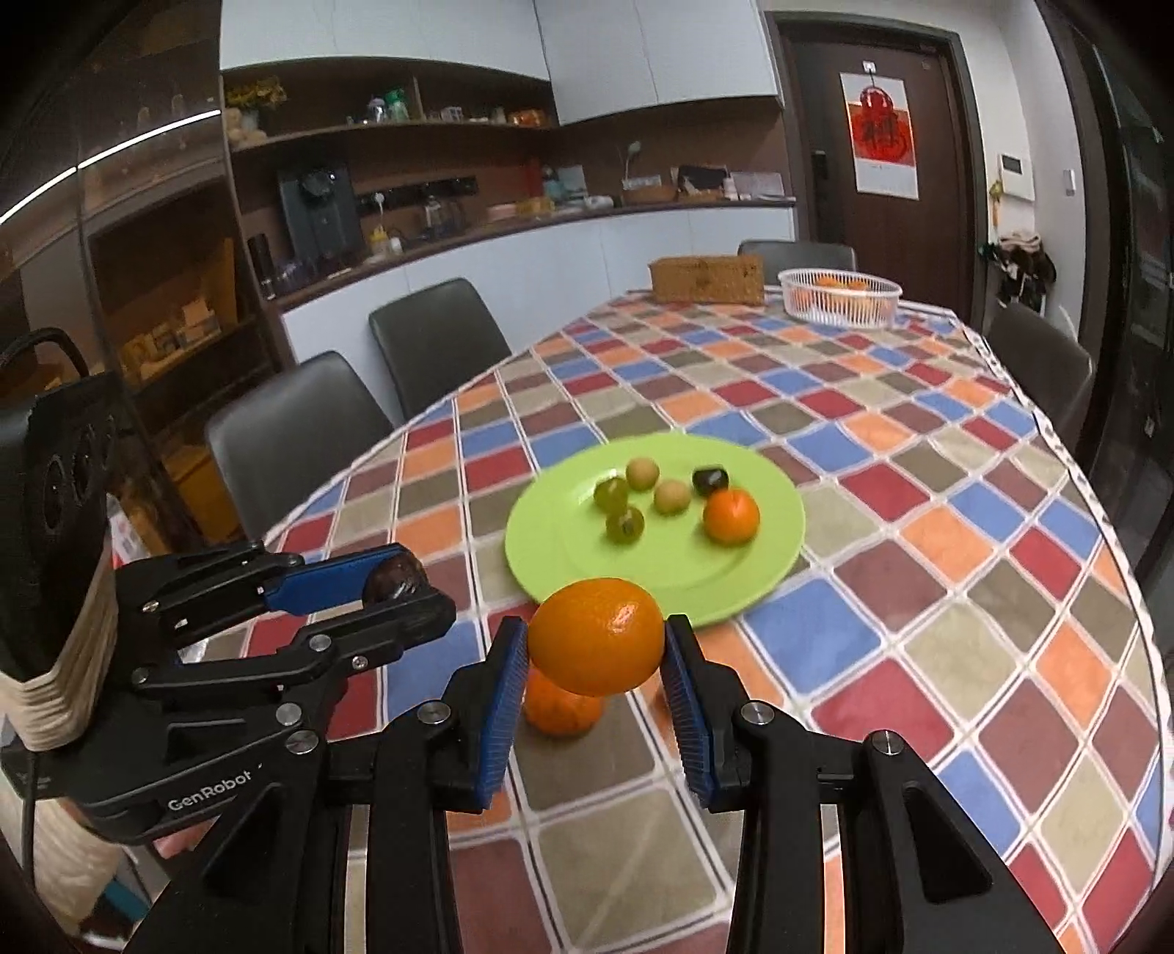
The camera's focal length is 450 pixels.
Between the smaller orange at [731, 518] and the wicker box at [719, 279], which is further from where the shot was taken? wicker box
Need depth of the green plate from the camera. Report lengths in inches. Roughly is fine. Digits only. 13
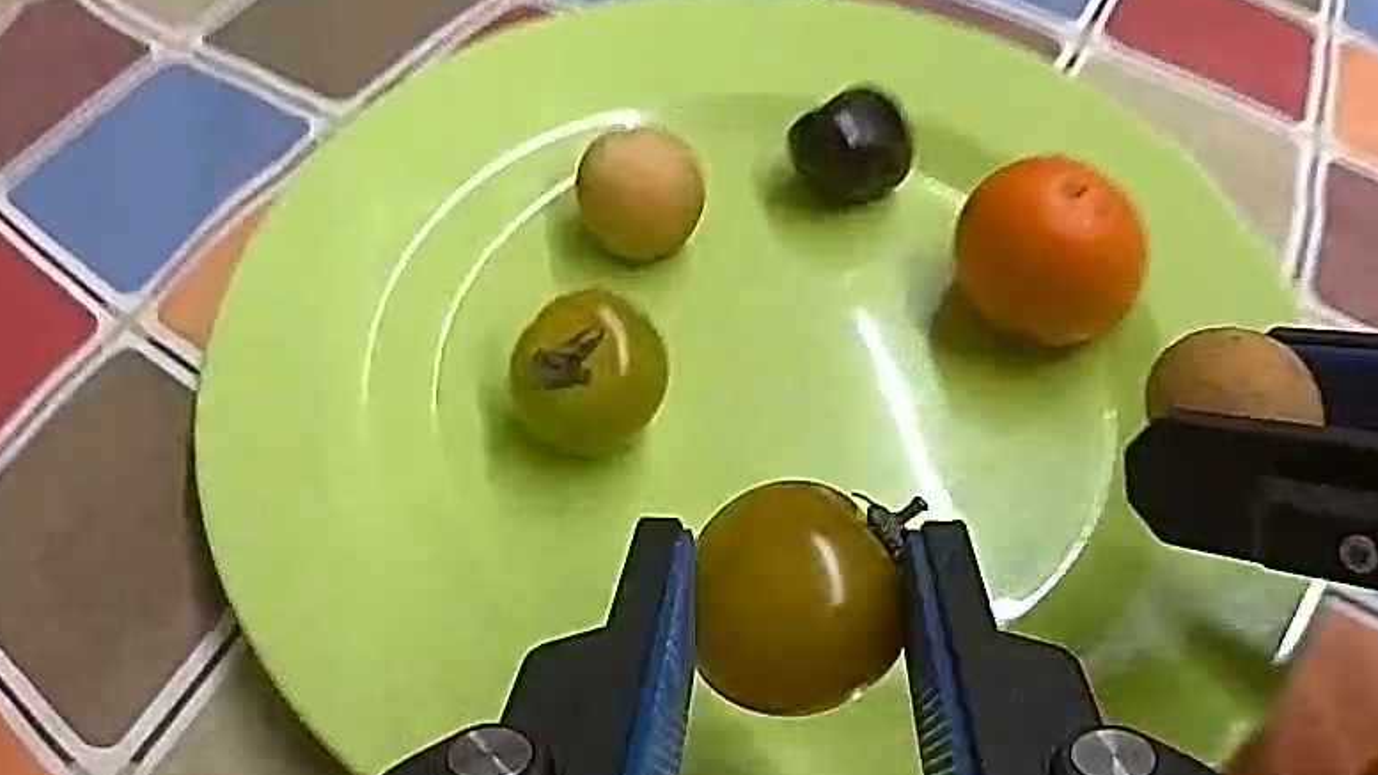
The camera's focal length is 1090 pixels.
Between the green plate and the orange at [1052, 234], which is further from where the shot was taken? orange
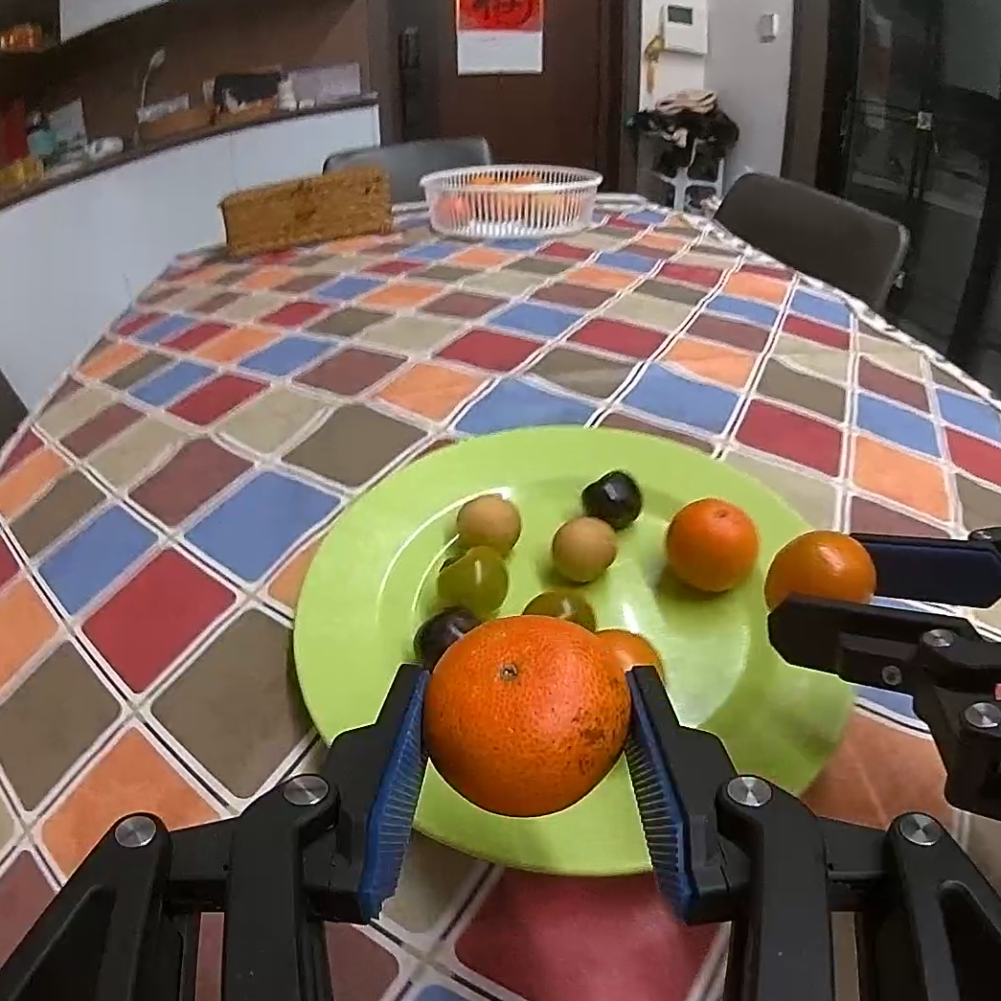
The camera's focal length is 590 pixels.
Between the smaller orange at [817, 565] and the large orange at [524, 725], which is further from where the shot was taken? smaller orange
